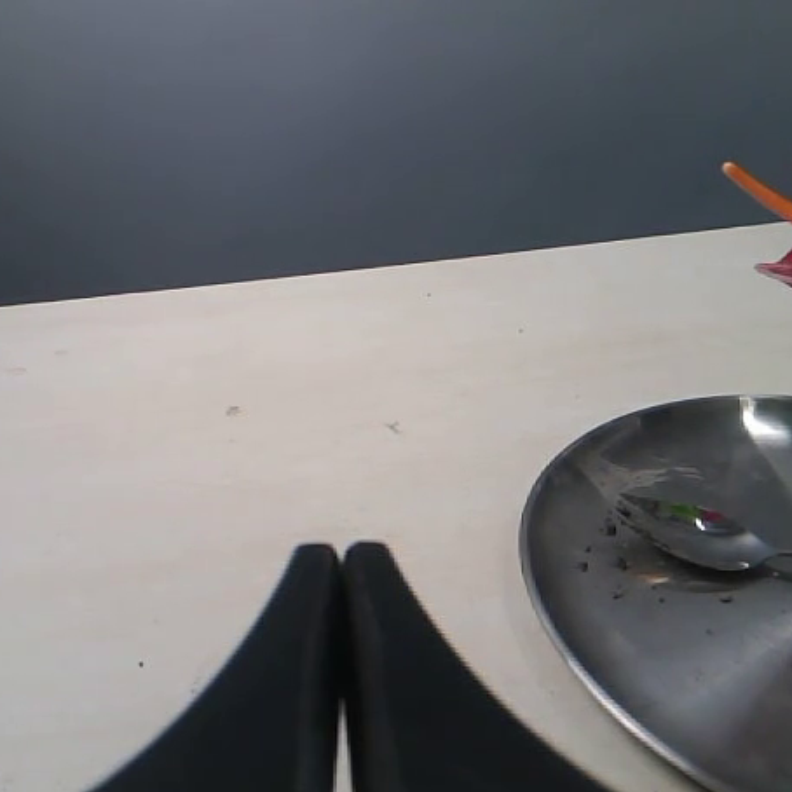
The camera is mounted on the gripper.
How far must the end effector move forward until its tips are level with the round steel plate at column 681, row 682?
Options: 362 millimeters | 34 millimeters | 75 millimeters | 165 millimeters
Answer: 165 millimeters
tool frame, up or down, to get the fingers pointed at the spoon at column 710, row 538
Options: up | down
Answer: down
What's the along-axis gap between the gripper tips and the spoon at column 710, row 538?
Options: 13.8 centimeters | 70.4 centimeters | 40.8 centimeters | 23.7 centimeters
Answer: 23.7 centimeters
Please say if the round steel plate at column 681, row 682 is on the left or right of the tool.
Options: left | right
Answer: right
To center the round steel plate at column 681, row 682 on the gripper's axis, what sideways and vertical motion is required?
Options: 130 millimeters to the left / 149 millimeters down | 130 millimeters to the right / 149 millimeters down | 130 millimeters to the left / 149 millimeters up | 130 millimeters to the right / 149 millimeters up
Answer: 130 millimeters to the right / 149 millimeters down
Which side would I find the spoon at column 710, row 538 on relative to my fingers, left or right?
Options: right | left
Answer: right
